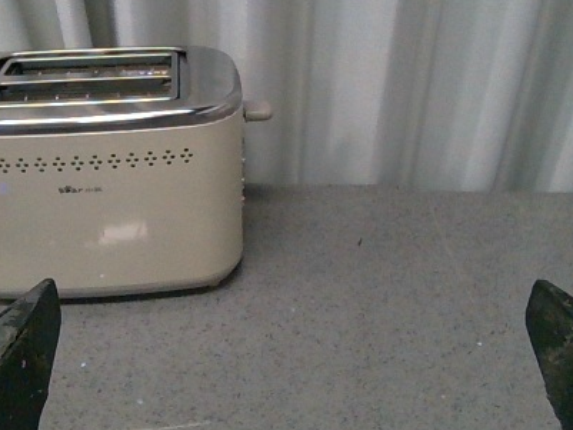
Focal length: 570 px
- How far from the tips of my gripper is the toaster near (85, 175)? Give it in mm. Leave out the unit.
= 347
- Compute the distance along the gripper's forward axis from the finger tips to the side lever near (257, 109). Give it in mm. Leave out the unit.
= 402
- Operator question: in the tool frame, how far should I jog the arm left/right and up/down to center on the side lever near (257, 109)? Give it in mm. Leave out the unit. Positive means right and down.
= (11, 146)
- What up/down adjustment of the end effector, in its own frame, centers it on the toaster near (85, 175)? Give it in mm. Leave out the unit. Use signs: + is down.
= 149
